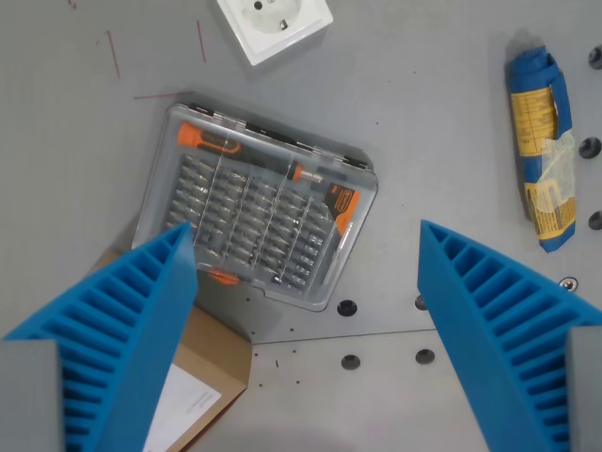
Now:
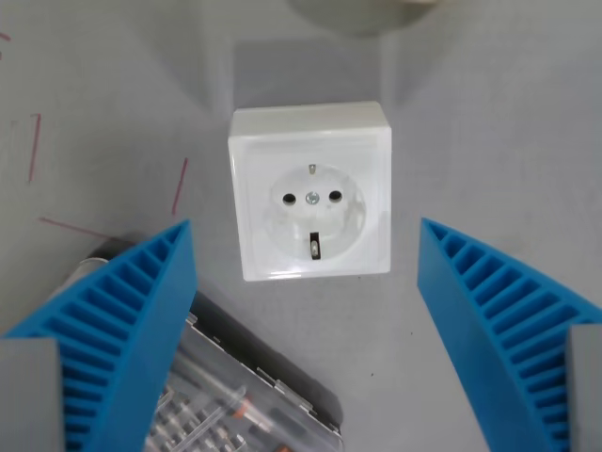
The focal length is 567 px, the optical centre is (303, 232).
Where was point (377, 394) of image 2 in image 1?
[387, 137]
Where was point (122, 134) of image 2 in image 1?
[156, 21]
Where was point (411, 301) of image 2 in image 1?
[378, 57]
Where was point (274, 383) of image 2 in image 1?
[312, 149]
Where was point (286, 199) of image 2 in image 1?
[256, 6]
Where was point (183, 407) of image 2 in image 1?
[264, 185]
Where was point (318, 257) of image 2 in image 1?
[285, 27]
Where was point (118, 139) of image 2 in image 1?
[155, 26]
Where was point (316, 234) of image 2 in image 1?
[283, 20]
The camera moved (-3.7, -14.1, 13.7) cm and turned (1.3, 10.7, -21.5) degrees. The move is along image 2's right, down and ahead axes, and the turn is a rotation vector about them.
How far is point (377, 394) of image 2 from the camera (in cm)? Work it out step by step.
Same point in image 1: (387, 137)
Lens distortion: small
With the camera's turn undone = (387, 137) rotated by (-1.3, -10.7, 21.5) degrees = (309, 168)
Shift in y = 168 - 394 = -226 px
Pixels from centre = 168 - 232 = -64 px
Depth = (focal length * move down - pixels from centre * move ahead) / shift = (567 * (-14.1) - (-64) * 13.7) / (-226) = (-7994.7 - (-876.8)) / (-226) = -7117.9 / (-226) = 31.5 cm
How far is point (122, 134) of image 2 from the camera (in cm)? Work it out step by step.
Same point in image 1: (156, 21)
Lens distortion: small
With the camera's turn undone = (156, 21) rotated by (-1.3, -10.7, 21.5) degrees = (133, -37)
Shift in y = -37 - 134 = -171 px
Pixels from centre = -37 - 232 = -269 px
Depth = (focal length * move down - pixels from centre * move ahead) / shift = (567 * (-14.1) - (-269) * 13.7) / (-171) = (-7994.7 - (-3685.3)) / (-171) = -4309.4 / (-171) = 25.2 cm
